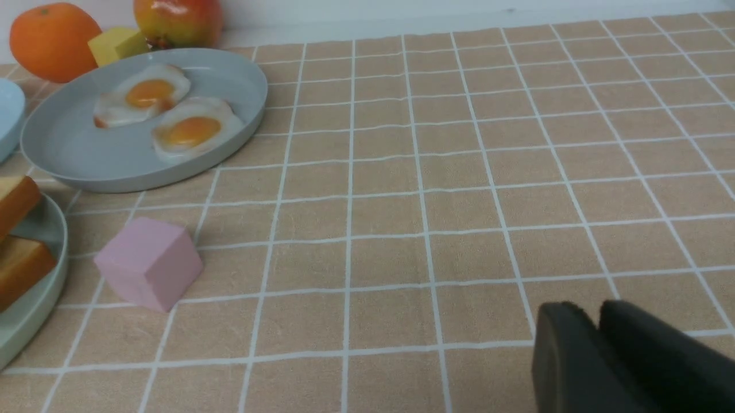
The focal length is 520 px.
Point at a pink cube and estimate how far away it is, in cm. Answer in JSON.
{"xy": [149, 261], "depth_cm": 26.7}
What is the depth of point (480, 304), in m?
0.275
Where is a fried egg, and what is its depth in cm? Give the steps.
Position in the image: (154, 89)
Opposite edges: (94, 123), (183, 74)
Size in pixels = √((183 - 94)² + (123 - 74)²) = 102 px
Real size ≈ 8.5 cm
Distance = focal length × real size / size in pixels = 520 × 8.5 / 102 = 43.3 cm
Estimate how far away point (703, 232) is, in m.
0.300
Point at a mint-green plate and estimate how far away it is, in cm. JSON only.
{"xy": [42, 227], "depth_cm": 32.9}
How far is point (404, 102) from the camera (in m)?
0.423
